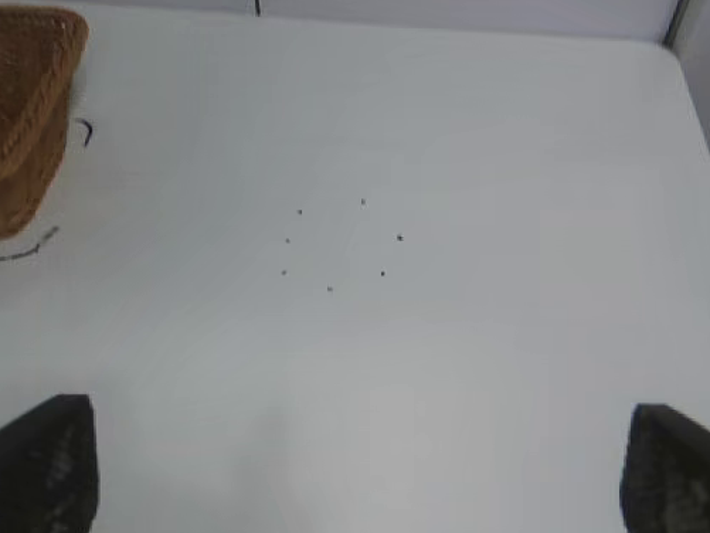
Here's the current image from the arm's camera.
the spot at pixel (336, 260) depth value: 48.6 centimeters.
the spot at pixel (122, 107) depth value: 58.8 centimeters.
the spot at pixel (104, 349) depth value: 43.4 centimeters.
the spot at pixel (285, 472) depth value: 38.5 centimeters.
the spot at pixel (6, 167) depth value: 44.5 centimeters.
